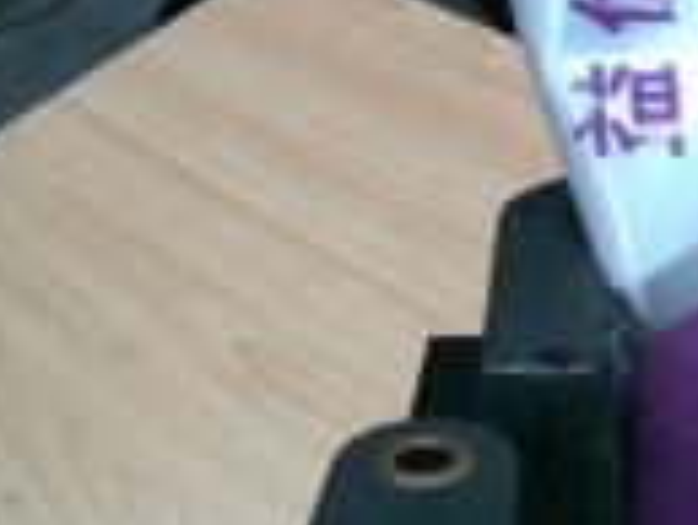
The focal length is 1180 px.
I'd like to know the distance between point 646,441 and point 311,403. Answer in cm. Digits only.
29.9
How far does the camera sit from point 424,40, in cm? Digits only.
49.7
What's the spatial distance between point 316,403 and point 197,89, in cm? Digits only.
17.1
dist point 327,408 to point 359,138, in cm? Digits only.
12.5
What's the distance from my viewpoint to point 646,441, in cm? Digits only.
8.5
